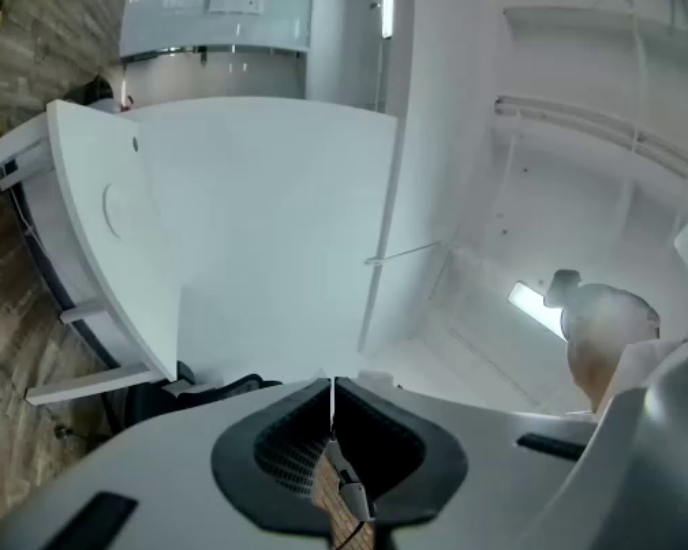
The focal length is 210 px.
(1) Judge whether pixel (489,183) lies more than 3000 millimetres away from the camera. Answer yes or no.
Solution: No.
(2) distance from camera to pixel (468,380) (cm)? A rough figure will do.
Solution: 230 centimetres.
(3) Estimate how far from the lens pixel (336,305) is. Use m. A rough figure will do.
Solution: 1.76 metres.
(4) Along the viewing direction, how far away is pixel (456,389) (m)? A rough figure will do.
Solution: 2.28 metres.
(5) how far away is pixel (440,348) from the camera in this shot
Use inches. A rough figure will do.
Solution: 102 inches.
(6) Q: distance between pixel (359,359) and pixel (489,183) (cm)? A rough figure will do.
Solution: 255 centimetres.
